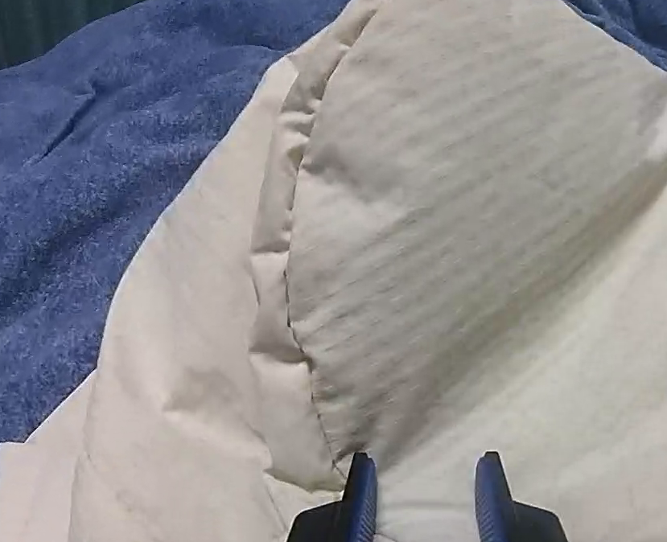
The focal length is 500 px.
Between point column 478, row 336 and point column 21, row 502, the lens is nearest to point column 478, row 336.
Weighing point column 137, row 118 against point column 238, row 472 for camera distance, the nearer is point column 238, row 472.
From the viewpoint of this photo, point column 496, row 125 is 120 mm away.
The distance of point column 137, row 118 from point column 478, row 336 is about 359 mm.
